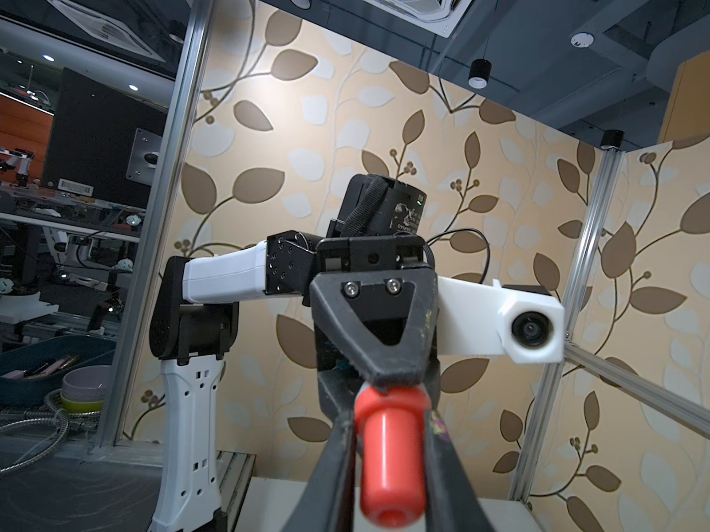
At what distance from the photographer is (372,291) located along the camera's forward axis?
159mm

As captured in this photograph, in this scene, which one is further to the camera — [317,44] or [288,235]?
[317,44]

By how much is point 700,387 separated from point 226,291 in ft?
2.591

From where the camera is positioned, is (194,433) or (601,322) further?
(601,322)

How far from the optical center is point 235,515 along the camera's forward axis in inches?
24.65

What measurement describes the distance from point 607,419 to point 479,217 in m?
0.527

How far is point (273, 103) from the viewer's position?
0.693 m

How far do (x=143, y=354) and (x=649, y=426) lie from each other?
1070 mm

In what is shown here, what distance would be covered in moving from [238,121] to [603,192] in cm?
94.4

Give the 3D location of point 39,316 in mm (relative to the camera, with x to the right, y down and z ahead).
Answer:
(-1108, 166, 1207)

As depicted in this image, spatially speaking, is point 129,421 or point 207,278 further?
point 129,421

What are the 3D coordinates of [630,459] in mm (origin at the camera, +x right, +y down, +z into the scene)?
(570, 374, 558)

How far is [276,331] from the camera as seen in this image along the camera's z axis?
29.84 inches

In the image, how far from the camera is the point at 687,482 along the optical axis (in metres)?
0.462

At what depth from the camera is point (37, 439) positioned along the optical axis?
0.712 metres

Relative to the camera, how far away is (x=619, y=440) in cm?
58.7

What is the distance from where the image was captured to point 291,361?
0.766 metres

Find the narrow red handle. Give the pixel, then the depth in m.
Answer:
[390, 455], 0.082 m
